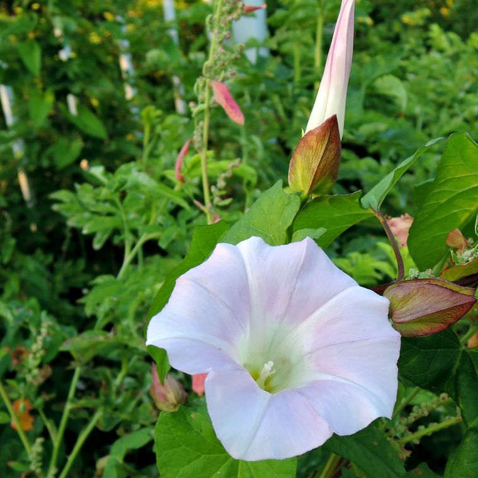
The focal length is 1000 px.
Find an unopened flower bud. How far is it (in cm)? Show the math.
Location: (426, 305)
Opposite edges: (389, 310), (475, 300)
Size in the image = √((475 − 389)² + (310 − 300)²) = 87 px
Actual size ≈ 2.1 cm
Distance = focal length × actual size / size in the image = 1000 × 2.1 / 87 = 24.1 cm
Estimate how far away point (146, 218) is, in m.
0.43
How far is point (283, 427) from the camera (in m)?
0.23
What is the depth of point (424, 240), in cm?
29.2
